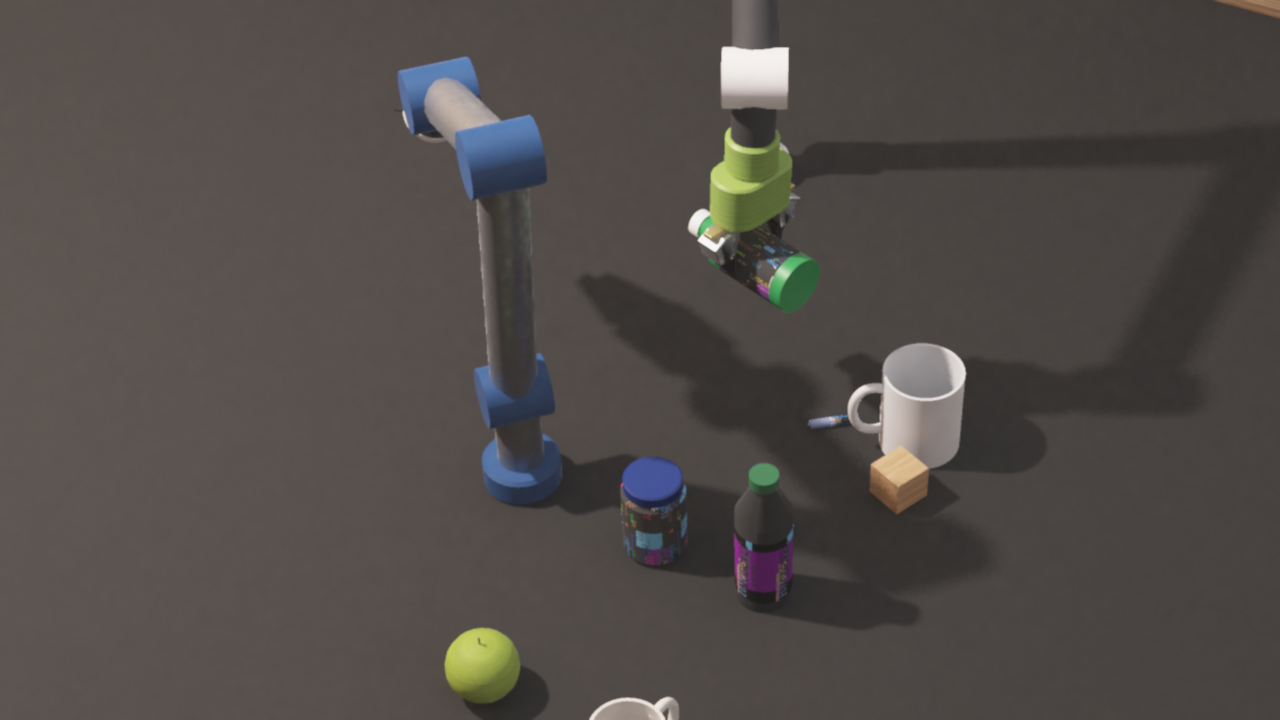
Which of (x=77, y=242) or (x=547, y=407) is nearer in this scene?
(x=547, y=407)

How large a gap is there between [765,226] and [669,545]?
0.356 m

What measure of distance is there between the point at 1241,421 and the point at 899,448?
1.293 feet

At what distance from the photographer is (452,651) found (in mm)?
2225

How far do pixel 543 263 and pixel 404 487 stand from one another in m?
0.391

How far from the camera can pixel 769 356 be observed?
2596 mm

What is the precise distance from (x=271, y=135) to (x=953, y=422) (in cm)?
102.3

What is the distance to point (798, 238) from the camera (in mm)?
2744

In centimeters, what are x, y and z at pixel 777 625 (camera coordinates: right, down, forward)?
(14.1, 27.2, 230.9)

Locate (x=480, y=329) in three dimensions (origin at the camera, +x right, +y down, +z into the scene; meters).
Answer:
(-0.187, -0.036, 2.647)

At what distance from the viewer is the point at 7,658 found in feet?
7.591

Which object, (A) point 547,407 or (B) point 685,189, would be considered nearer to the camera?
(A) point 547,407

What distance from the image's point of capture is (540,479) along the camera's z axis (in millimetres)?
2423

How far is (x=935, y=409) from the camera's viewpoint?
2397 mm

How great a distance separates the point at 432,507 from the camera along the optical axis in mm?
2444

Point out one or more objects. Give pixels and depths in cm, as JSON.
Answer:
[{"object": "mug", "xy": [917, 403], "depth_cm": 239.1}, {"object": "battery", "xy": [828, 422], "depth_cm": 250.4}]

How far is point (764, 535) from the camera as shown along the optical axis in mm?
2238

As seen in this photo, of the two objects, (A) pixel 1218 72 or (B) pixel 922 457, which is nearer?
(B) pixel 922 457
